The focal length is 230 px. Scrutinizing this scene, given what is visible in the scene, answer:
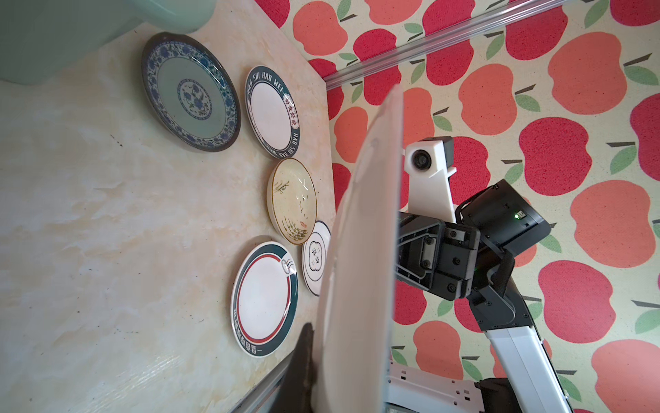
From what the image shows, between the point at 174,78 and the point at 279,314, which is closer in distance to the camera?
the point at 174,78

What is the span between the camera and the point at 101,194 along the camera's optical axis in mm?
236

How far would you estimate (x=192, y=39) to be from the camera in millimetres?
329

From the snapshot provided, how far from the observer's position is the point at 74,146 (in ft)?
0.728

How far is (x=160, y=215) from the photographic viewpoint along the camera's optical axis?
0.284 meters

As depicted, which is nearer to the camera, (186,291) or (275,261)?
(186,291)

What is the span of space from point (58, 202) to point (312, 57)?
708 mm

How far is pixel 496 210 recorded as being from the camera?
0.843 feet

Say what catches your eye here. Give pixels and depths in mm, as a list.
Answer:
- blue-patterned plate (190,97): 333 mm

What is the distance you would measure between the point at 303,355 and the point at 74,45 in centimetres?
23.4

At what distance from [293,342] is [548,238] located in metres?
0.673

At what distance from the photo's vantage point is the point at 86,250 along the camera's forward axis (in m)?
0.222

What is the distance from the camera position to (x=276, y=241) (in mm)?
484

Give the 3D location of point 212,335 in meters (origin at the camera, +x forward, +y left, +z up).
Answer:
(0.329, 0.160, -0.177)

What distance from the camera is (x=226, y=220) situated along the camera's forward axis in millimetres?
372

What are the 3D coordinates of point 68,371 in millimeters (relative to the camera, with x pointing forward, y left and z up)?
(203, 225, -140)

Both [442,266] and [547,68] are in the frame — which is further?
[547,68]

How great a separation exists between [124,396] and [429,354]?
752 mm
